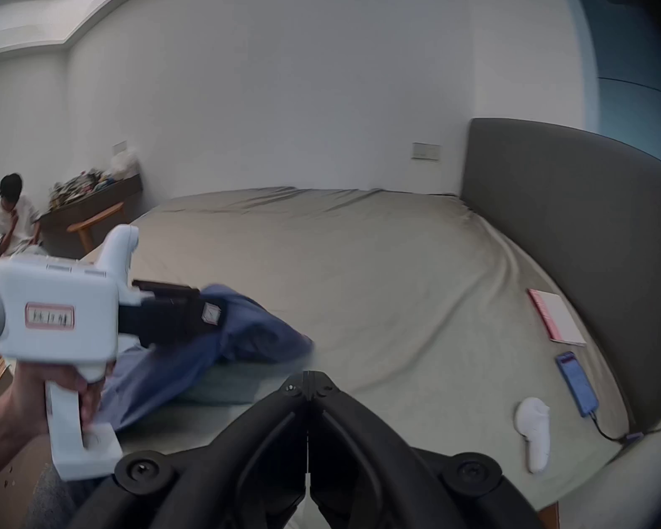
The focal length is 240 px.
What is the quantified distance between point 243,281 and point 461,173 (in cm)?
138.3

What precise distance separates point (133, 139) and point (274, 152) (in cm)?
114.3

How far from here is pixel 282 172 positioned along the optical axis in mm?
1355

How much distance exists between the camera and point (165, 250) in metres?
0.750

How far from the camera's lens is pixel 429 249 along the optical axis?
747mm

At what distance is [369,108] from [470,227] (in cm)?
81.9

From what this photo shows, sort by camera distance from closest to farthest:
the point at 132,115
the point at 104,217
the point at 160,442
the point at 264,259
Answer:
the point at 160,442
the point at 264,259
the point at 104,217
the point at 132,115

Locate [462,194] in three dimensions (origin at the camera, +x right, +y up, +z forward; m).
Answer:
(0.805, 0.423, 1.276)

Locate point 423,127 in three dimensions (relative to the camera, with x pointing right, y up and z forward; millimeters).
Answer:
(550, 782, 1168)

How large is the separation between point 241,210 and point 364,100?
89.8 centimetres

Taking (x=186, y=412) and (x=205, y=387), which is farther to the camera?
(x=205, y=387)

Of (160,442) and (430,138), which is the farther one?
(430,138)

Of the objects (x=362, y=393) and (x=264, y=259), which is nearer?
(x=362, y=393)

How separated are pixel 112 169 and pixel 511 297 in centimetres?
236.8

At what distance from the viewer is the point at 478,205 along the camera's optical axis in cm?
109.1

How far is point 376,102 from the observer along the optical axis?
1.118 m

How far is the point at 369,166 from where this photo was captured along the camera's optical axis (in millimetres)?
1315

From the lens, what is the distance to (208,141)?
1.250 meters

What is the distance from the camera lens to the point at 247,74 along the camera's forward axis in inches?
40.75

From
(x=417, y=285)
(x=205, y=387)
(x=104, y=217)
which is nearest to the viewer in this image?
(x=205, y=387)

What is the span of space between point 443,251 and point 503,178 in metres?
0.538

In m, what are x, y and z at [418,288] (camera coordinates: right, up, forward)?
(0.222, -0.059, 0.573)

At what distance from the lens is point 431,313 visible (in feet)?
1.638
